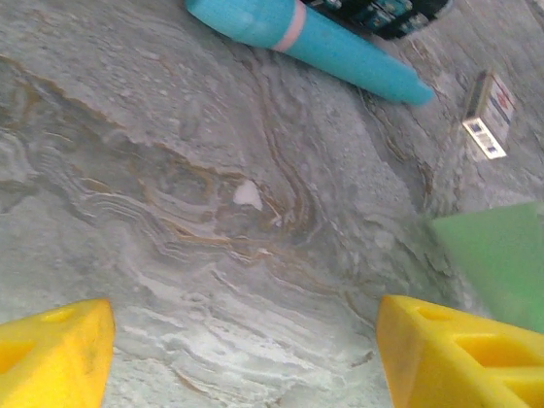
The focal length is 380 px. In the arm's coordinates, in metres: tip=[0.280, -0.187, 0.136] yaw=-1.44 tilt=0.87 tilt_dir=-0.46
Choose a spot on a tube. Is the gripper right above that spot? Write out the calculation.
Tube: pixel (301, 29)
Going straight down, the gripper lands at: (111, 293)
Gap right in the picture ≈ 0.098 m
Gap up in the picture ≈ 0.164 m
Picture right, in the arm's axes = (cos(yaw), sin(yaw)) = (cos(-1.44), sin(-1.44)) = (0.130, -0.991)
Picture up, in the arm's axes = (-sin(yaw), cos(yaw)) = (0.991, 0.130)
Move = gap right × picture right + gap up × picture up = 0.098 × (0.130, -0.991) + 0.164 × (0.991, 0.130) = (0.175, -0.076) m
New position = tip + move = (0.280, -0.187) + (0.175, -0.076) = (0.455, -0.263) m
Length of the move = √(0.175² + (-0.076)²) = 0.191 m
Lined up (within 0.02 m)? 0.191 ≥ 0.02, so no
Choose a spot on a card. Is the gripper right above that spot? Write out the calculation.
Card: pixel (489, 117)
Going straight down, the gripper lands at: (111, 293)
Gap right in the picture ≈ 0.373 m
Gap up in the picture ≈ 0.169 m
Picture right, in the arm's axes = (cos(yaw), sin(yaw)) = (cos(-1.44), sin(-1.44)) = (0.130, -0.991)
Picture up, in the arm's axes = (-sin(yaw), cos(yaw)) = (0.991, 0.130)
Move = gap right × picture right + gap up × picture up = 0.373 × (0.130, -0.991) + 0.169 × (0.991, 0.130) = (0.216, -0.348) m
New position = tip + move = (0.280, -0.187) + (0.216, -0.348) = (0.496, -0.535) m
Length of the move = √(0.216² + (-0.348)²) = 0.410 m
Lined up (within 0.02 m)? 0.410 ≥ 0.02, so no
